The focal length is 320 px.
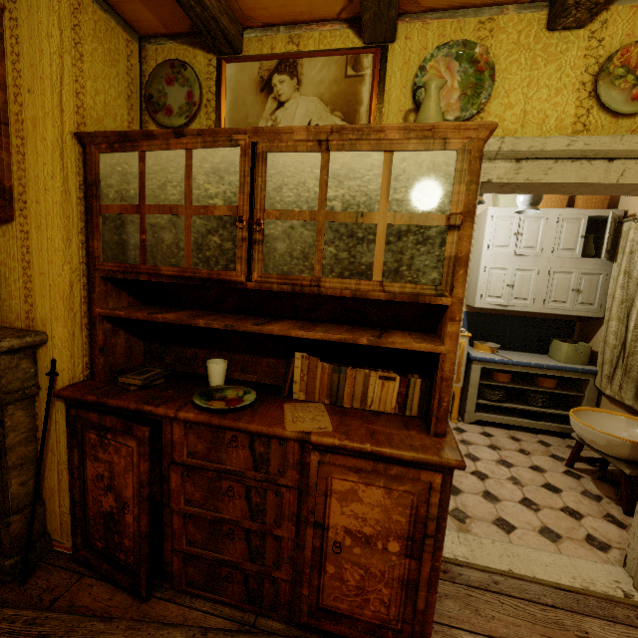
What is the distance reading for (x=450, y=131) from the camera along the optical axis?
1199 millimetres

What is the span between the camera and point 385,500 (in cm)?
130

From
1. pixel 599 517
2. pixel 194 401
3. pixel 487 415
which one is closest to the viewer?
pixel 194 401

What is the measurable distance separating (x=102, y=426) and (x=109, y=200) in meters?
1.09

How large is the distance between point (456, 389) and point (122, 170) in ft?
12.0

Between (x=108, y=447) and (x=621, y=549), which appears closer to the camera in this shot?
(x=108, y=447)

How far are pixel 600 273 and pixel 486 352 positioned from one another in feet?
4.54

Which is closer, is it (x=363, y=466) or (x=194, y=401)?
(x=363, y=466)

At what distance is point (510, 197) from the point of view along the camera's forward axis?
11.7ft

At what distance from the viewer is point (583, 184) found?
5.01ft

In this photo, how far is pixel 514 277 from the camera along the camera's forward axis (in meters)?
3.56

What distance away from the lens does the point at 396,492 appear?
129 cm

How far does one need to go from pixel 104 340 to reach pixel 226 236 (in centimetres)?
93

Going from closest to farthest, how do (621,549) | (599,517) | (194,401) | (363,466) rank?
(363,466), (194,401), (621,549), (599,517)

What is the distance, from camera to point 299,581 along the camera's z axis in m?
1.44

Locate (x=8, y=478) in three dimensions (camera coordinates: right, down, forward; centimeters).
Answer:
(-155, 80, 159)

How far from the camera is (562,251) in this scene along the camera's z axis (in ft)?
11.3

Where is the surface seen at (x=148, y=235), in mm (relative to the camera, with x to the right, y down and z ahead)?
(-811, -395, 1514)

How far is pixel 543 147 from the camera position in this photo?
1.48 meters

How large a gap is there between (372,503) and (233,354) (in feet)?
3.58

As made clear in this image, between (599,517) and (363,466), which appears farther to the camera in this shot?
(599,517)

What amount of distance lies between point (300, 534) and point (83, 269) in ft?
5.52

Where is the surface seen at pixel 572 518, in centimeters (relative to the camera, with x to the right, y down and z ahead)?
(182, 143, 229)
